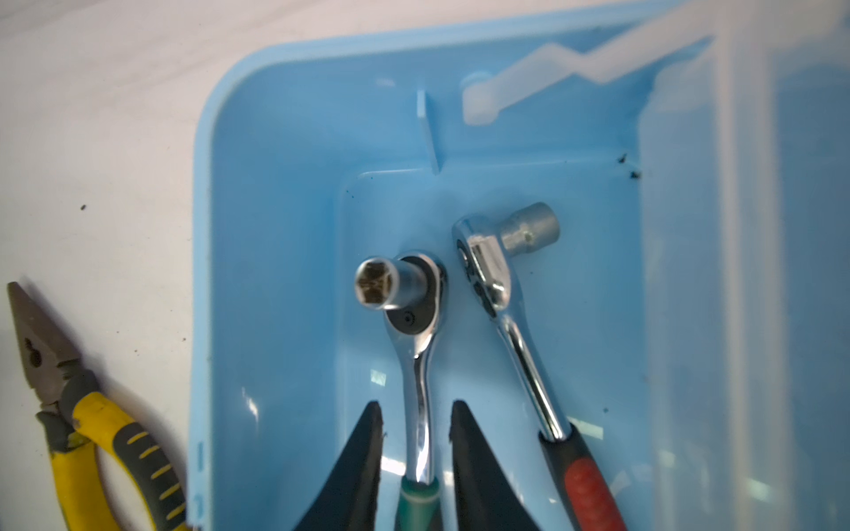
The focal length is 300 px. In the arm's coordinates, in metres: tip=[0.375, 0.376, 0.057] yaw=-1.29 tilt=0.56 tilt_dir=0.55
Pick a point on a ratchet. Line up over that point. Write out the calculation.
Ratchet: at (416, 322)
Where the gripper would land: (423, 382)
Gap right in the image ~ -0.001 m
Gap up in the image ~ 0.025 m
Image right, in the arm's axes = (cos(yaw), sin(yaw)) = (cos(-1.29), sin(-1.29)) = (0.277, -0.961)
Image up, in the arm's axes = (-sin(yaw), cos(yaw)) = (0.961, 0.277)
Move = gap right * image right + gap up * image up = -0.001 * (0.277, -0.961) + 0.025 * (0.961, 0.277) = (0.024, 0.008) m
New position = tip + move = (0.375, 0.376) + (0.024, 0.008) = (0.399, 0.384) m
Distance to move = sqrt(0.024**2 + 0.008**2) = 0.025 m
Lined up before moving (within 0.02 m)? 0.025 >= 0.02, so no
